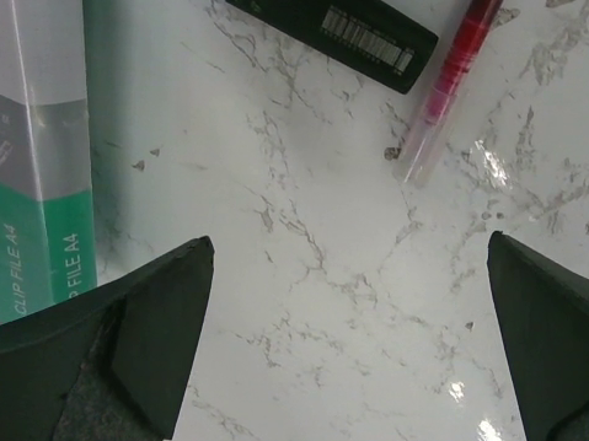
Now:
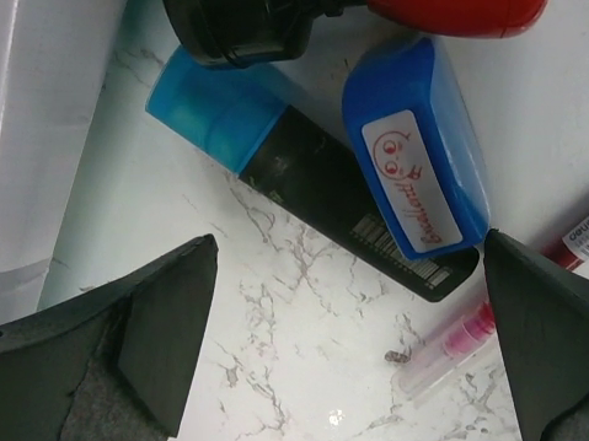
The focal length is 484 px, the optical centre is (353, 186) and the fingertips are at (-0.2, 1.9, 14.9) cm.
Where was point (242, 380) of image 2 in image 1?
[276, 221]
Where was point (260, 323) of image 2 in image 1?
[273, 154]
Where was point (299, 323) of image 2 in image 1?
[303, 142]
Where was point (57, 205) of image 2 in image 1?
[75, 33]
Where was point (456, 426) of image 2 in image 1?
[473, 218]
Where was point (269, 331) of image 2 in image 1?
[283, 160]
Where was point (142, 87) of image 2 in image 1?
out of view
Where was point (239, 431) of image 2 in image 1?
[289, 281]
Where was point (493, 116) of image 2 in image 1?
out of view
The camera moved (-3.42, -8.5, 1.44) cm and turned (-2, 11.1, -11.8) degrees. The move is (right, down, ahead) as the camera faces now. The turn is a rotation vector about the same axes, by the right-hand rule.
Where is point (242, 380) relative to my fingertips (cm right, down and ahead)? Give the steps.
Same point in image 1: (276, 221)
Lens distortion: small
Corrected for the turn = (276, 221) rotated by (2, -11.1, 11.8) degrees = (172, 178)
Parallax in y = 178 - 380 = -202 px
Pixels from centre = 178 - 186 = -8 px
Depth = (focal length * move down - pixels from centre * move ahead) / parallax = (484 * (-8.5) - (-8) * 1.44) / (-202) = (-4114 - (-11.52)) / (-202) = -4102.48 / (-202) = 20.3 cm
Right of the camera = (x - centre x) * depth / focal length = (242 - 353) * 20.3 / 484 = -4.7 cm
Down from the camera = (y - centre y) * depth / focal length = (380 - 186) * 20.3 / 484 = 8.1 cm
Offset = (right, down, depth) - fingertips = (-4.7, 8.1, 20.3) - (-0.2, 1.9, 14.9) = (-4.5, 6.2, 5.4) cm
Would the fingertips close on that exact spot? no
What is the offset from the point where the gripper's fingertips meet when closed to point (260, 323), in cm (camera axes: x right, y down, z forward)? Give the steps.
Same point in image 1: (273, 154)
Lens distortion: small
Corrected for the turn = (273, 154) rotated by (2, -11.1, 11.8) degrees = (183, 108)
Parallax in y = 108 - 323 = -215 px
Pixels from centre = 108 - 186 = -78 px
Depth = (focal length * move down - pixels from centre * move ahead) / parallax = (484 * (-8.5) - (-78) * 1.44) / (-215) = (-4114 - (-112.32)) / (-215) = -4001.68 / (-215) = 18.6 cm
Right of the camera = (x - centre x) * depth / focal length = (260 - 353) * 18.6 / 484 = -3.6 cm
Down from the camera = (y - centre y) * depth / focal length = (323 - 186) * 18.6 / 484 = 5.3 cm
Offset = (right, down, depth) - fingertips = (-3.6, 5.3, 18.6) - (-0.2, 1.9, 14.9) = (-3.4, 3.4, 3.7) cm
Would the fingertips close on that exact spot? no
